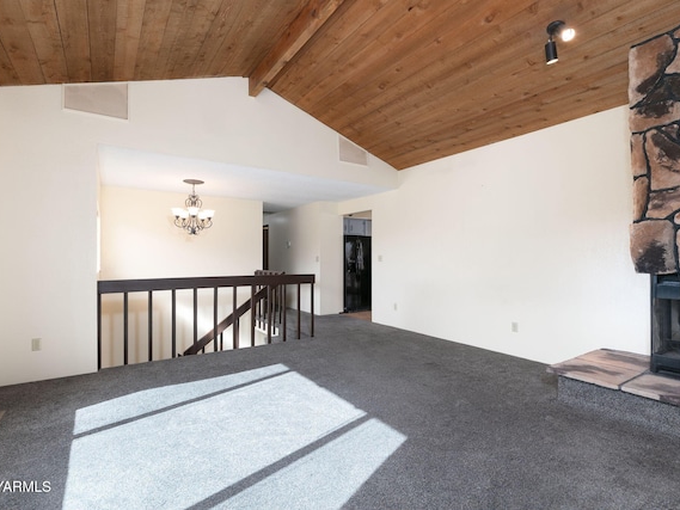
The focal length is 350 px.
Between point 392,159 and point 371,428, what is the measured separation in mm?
4115

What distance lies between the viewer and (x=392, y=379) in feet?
10.9

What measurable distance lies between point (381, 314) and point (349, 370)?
2.63 metres

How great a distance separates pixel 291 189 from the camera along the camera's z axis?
222 inches

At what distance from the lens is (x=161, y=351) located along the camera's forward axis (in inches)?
225

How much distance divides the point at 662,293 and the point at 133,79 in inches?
201

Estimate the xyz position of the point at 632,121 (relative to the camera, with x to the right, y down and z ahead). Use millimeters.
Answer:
(2297, -1052, 2803)

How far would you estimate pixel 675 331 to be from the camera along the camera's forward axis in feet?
9.02

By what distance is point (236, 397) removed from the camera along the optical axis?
2864mm

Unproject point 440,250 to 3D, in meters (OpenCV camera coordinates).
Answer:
(1.44, -0.07, 5.06)

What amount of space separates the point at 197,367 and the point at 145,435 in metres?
1.43

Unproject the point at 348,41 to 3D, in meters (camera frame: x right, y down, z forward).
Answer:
(0.08, -2.11, 3.43)

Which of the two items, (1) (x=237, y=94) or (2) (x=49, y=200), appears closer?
(2) (x=49, y=200)

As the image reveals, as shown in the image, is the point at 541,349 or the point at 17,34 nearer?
the point at 17,34

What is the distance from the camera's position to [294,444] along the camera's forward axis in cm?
214

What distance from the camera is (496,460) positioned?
79.3 inches

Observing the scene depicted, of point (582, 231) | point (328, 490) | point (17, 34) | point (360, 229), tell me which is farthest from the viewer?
point (360, 229)

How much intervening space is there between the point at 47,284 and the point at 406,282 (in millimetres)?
4545

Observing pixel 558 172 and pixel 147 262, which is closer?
pixel 558 172

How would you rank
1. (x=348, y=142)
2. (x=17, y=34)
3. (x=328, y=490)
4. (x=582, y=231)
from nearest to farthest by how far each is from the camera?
(x=328, y=490) → (x=17, y=34) → (x=582, y=231) → (x=348, y=142)

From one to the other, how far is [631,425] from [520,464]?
3.60 feet

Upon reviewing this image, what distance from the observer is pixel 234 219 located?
6648 millimetres

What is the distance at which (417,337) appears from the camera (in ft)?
16.7
